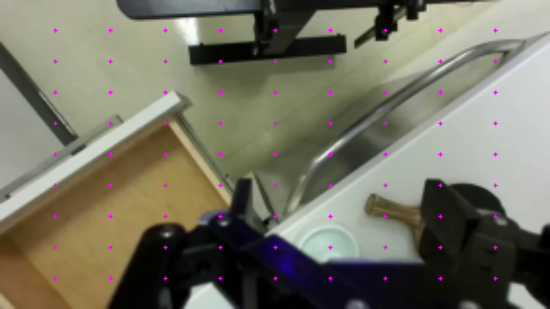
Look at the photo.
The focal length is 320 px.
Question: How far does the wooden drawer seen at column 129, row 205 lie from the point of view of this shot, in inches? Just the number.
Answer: 23.3

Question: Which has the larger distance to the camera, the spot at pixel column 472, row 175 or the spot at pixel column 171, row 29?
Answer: spot at pixel column 171, row 29

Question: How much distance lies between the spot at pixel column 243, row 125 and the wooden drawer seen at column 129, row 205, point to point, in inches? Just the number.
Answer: 25.2

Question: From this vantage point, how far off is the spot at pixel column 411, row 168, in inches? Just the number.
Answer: 19.4

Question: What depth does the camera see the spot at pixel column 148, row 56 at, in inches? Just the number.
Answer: 42.4

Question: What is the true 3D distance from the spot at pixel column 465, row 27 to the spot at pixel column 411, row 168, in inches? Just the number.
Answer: 42.7

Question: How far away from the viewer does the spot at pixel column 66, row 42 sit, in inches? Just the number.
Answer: 40.7

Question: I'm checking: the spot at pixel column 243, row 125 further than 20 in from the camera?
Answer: yes

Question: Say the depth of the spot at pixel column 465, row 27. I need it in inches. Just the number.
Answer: 49.8

